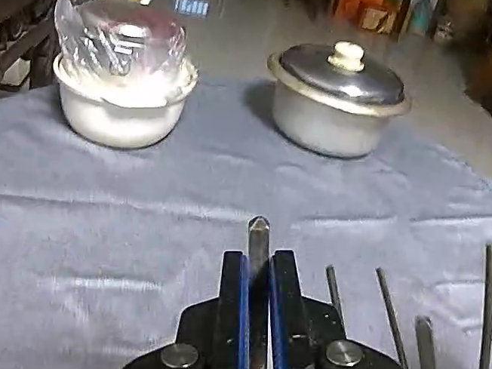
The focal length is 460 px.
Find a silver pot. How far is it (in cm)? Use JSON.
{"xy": [336, 99], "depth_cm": 59.3}
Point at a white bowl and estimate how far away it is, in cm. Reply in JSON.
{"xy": [115, 126], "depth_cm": 52.0}
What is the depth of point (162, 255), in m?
0.419
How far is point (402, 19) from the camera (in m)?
4.204
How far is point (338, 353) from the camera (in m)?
0.078
